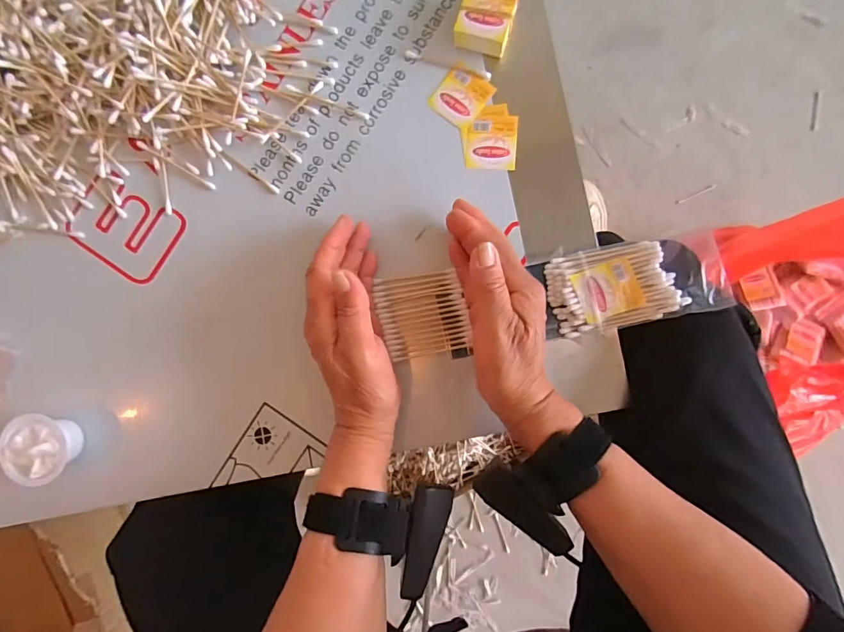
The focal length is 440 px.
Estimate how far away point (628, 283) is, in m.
0.316
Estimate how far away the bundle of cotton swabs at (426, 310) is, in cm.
35.4
